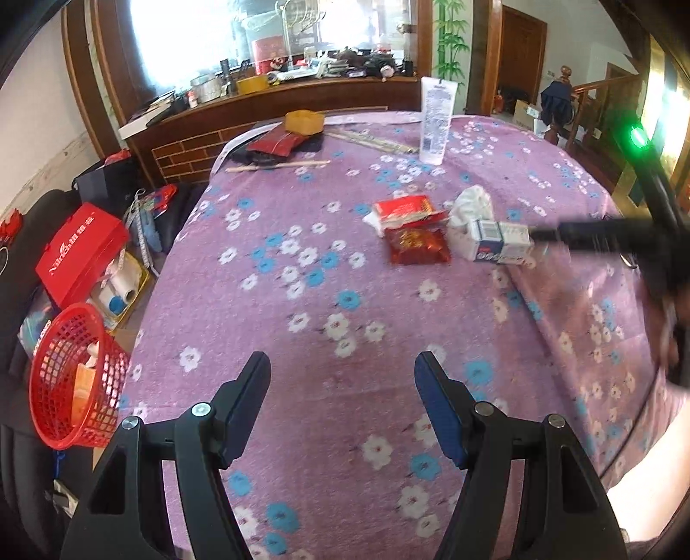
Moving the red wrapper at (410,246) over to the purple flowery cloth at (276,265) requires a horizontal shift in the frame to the left.
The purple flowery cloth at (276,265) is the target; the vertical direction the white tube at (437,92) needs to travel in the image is down.
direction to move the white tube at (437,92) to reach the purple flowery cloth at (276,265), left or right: left
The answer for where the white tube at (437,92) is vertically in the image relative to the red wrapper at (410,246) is up.
